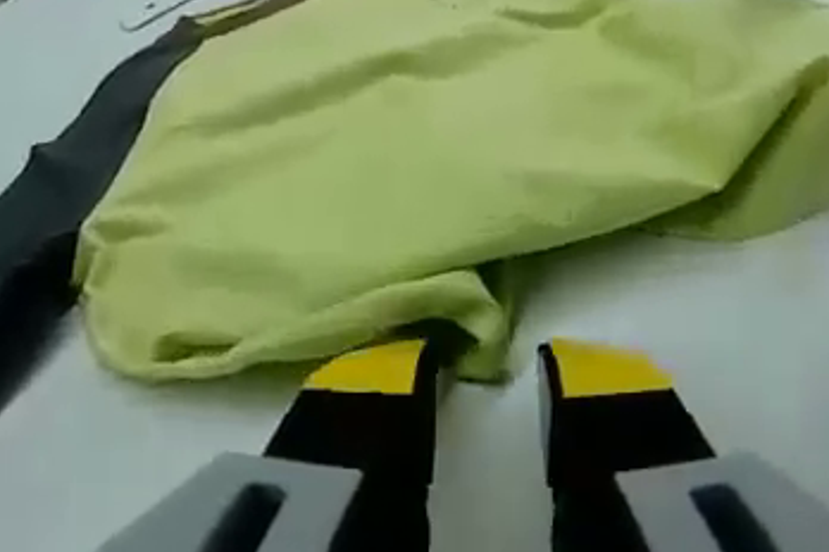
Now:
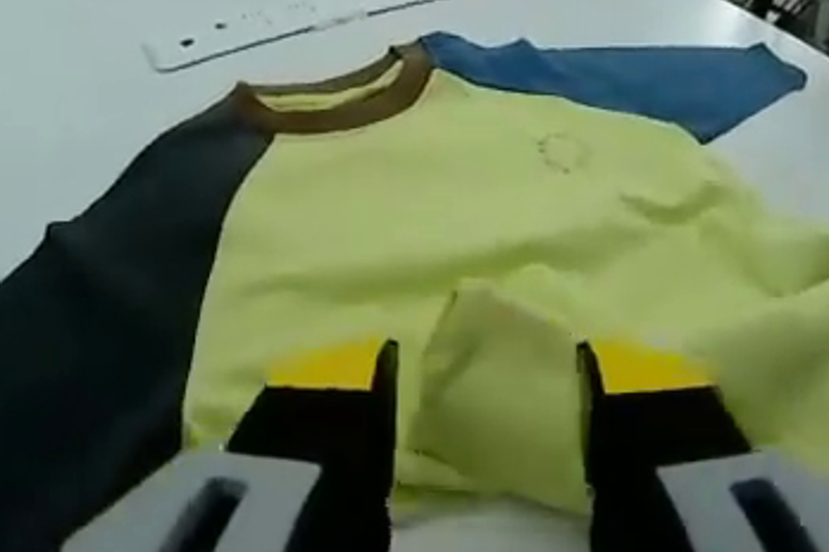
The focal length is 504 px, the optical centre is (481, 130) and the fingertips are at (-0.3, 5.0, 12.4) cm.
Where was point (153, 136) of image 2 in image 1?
[114, 67]
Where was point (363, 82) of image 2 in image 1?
out of view
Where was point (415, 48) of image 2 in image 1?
out of view
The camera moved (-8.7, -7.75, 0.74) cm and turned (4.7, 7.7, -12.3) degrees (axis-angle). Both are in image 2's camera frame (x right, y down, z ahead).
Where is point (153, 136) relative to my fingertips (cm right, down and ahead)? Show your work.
Same point in image 1: (114, 67)
Lens distortion: too large to triangulate
Depth ≈ 23.9 cm
Right of the camera ≈ -18.4 cm
Down from the camera ≈ 0.3 cm
From the fingertips = (right, down, depth) - fingertips = (-18.4, 0.3, 23.9) - (-0.3, 5.0, 12.4) = (-18.1, -4.7, 11.5) cm
Between the fingers? no
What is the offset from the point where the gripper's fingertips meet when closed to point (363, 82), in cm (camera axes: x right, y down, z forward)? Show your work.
Same point in image 1: out of view, so can't triangulate
Depth ≈ 31.1 cm
Right of the camera ≈ -7.5 cm
Down from the camera ≈ -3.1 cm
From the fingertips = (right, down, depth) - fingertips = (-7.5, -3.1, 31.1) - (-0.3, 5.0, 12.4) = (-7.2, -8.1, 18.7) cm
Between the fingers? no
